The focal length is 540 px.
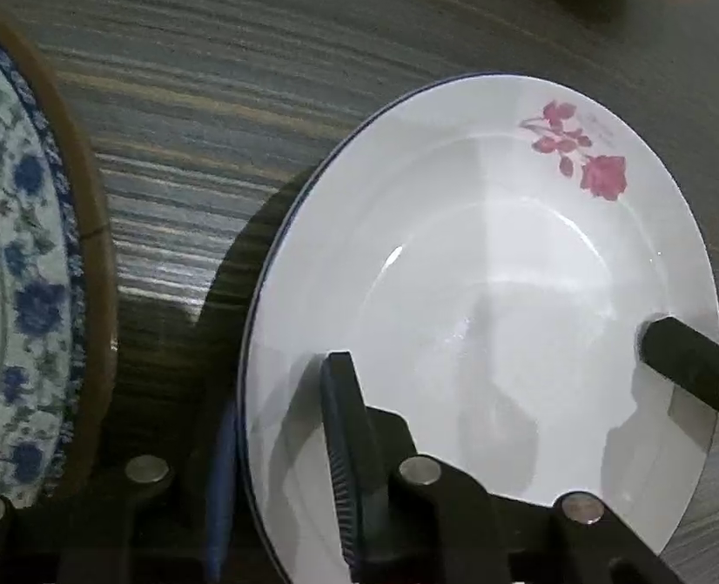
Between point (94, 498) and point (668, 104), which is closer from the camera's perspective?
point (94, 498)

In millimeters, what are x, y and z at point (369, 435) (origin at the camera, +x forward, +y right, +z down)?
(87, 2, 24)

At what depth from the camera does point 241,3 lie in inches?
4.62

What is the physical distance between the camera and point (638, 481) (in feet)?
0.524

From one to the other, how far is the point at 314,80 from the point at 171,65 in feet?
0.113

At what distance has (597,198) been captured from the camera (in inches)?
5.89

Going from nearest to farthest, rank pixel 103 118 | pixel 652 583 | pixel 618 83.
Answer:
1. pixel 652 583
2. pixel 103 118
3. pixel 618 83

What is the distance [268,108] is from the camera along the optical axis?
0.386 feet

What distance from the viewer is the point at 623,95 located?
0.560 feet

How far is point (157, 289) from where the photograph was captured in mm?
108

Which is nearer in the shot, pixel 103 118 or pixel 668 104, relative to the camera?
pixel 103 118

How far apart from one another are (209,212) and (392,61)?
0.063 metres

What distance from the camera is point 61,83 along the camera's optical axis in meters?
0.100

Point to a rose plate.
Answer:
[481,248]

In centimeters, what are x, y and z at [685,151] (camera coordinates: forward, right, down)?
(18.3, 13.3, -5.1)

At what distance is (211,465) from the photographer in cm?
7.8

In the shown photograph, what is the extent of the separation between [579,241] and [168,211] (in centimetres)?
11.5

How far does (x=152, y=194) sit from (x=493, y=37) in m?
0.111
